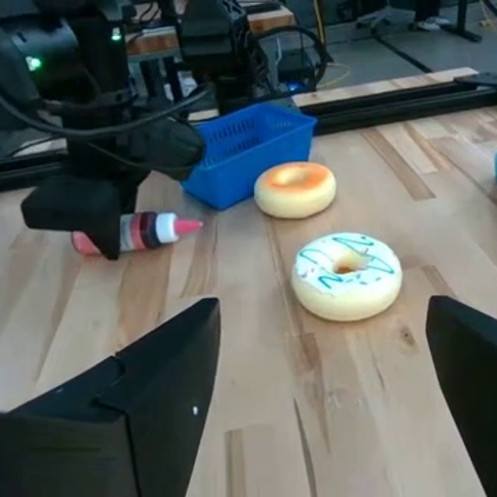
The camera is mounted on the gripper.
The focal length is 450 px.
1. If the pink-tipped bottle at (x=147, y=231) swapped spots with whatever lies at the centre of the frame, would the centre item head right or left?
left
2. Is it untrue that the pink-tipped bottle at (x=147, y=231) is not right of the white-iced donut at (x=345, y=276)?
no
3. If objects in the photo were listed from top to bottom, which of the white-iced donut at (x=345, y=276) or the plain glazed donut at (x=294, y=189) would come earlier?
the plain glazed donut
